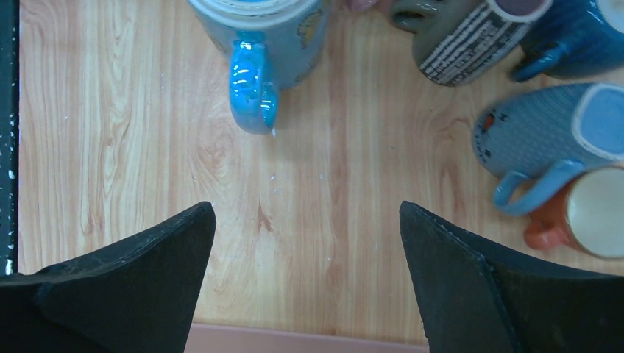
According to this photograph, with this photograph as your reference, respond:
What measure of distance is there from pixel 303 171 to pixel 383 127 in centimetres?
7.6

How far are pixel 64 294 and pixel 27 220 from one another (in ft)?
0.90

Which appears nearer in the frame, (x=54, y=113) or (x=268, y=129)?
(x=268, y=129)

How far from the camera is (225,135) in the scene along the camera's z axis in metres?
0.26

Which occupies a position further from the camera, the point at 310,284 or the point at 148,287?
the point at 310,284

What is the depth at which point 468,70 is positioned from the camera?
23.3 centimetres

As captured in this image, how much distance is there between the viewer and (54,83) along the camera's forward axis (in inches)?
10.27

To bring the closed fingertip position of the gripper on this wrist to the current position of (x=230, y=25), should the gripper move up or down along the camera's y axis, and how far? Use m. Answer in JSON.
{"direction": "up", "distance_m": 0.093}

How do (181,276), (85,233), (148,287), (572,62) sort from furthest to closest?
(85,233)
(572,62)
(181,276)
(148,287)

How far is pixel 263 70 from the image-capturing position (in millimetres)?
173

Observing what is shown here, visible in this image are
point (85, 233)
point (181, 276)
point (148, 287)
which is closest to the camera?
point (148, 287)

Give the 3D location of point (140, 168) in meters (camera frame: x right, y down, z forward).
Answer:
(-0.140, -0.006, 0.262)

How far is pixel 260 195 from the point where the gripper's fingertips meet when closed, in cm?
11.9

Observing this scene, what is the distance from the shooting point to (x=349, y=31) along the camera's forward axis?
0.874 feet

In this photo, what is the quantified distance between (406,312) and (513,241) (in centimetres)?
11.0

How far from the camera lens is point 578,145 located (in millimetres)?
182

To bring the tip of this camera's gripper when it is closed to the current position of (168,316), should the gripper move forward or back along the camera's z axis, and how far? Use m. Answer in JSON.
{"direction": "back", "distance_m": 0.046}

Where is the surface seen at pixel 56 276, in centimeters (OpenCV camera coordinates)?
(-5.4, 2.2, 6.6)

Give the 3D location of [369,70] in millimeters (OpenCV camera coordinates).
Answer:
(51, -88, 266)

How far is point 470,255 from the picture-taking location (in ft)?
0.28

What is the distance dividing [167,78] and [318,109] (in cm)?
12.9

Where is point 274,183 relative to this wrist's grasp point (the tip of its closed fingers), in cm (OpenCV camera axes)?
(-2.3, -1.1, 11.4)

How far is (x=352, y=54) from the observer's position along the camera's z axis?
266mm

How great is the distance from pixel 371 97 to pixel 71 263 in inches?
9.27

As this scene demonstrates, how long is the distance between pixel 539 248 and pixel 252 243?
0.21m

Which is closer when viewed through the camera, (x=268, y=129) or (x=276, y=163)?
(x=268, y=129)

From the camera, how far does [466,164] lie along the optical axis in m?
0.27
